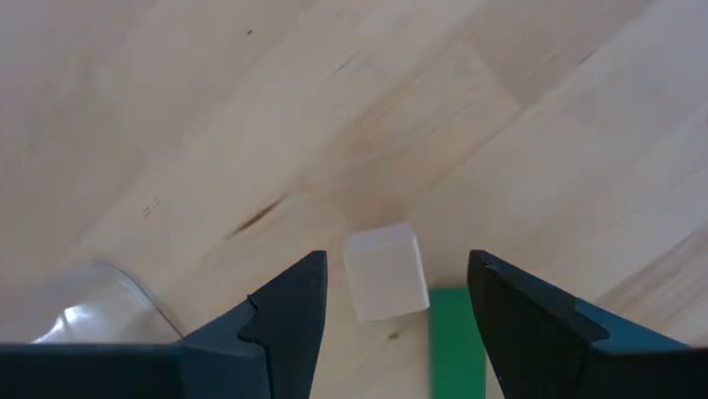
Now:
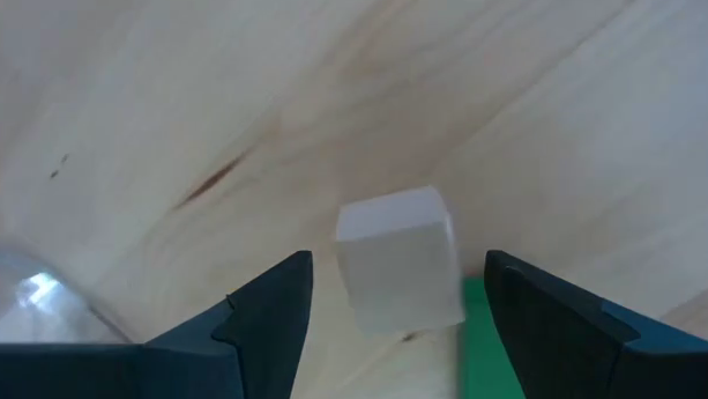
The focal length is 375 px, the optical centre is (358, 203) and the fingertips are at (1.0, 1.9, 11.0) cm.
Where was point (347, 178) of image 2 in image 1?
[349, 216]
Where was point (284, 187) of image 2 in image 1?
[306, 222]
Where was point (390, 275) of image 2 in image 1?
[377, 278]
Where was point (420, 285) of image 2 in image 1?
[397, 285]
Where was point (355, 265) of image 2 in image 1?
[354, 270]
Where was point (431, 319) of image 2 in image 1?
[405, 305]
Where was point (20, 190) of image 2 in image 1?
[120, 223]
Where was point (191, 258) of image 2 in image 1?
[237, 272]
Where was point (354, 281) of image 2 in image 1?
[353, 281]
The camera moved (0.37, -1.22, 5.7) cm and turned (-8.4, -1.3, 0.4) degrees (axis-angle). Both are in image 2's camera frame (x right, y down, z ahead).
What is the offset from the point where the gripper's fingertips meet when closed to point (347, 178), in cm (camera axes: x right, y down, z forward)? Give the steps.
Match in image 1: (349, 216)
Lens distortion: small
Corrected for the turn = (349, 216) rotated by (8.4, 1.3, -0.4) degrees = (357, 161)
Shift in y = 161 - 178 = -17 px
Pixels from centre = 161 - 203 = -42 px
Depth = (focal length · move down - pixels from centre · move ahead) / shift = (375 · (-1.22) - (-42) · 5.7) / (-17) = (-457.5 - (-239.4)) / (-17) = -218.1 / (-17) = 12.8 cm
Right of the camera = (x - centre x) · depth / focal length = (347 - 358) · 12.8 / 375 = -0.4 cm
Down from the camera = (y - centre y) · depth / focal length = (178 - 203) · 12.8 / 375 = -0.9 cm
From the fingertips = (right, down, depth) - fingertips = (-0.4, -0.9, 12.8) - (1.0, 1.9, 11.0) = (-1.4, -2.8, 1.8) cm
Is that point where the fingertips would close? no
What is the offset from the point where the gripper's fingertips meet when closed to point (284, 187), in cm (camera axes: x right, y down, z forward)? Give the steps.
Match in image 1: (306, 222)
Lens distortion: small
Corrected for the turn = (306, 222) rotated by (8.4, 1.3, -0.4) degrees = (314, 167)
Shift in x = 314 - 284 = 30 px
Pixels from centre = 314 - 358 = -44 px
Depth = (focal length · move right - pixels from centre · move ahead) / shift = (375 · 0.37 - (-44) · 5.7) / 30 = (138.75 - (-250.8)) / 30 = 389.55 / 30 = 13.0 cm
Right of the camera = (x - centre x) · depth / focal length = (284 - 358) · 13.0 / 375 = -2.6 cm
Down from the camera = (y - centre y) · depth / focal length = (187 - 203) · 13.0 / 375 = -0.6 cm
From the fingertips = (right, down, depth) - fingertips = (-2.6, -0.6, 13.0) - (1.0, 1.9, 11.0) = (-3.6, -2.5, 2.0) cm
Is that point where the fingertips would close? no
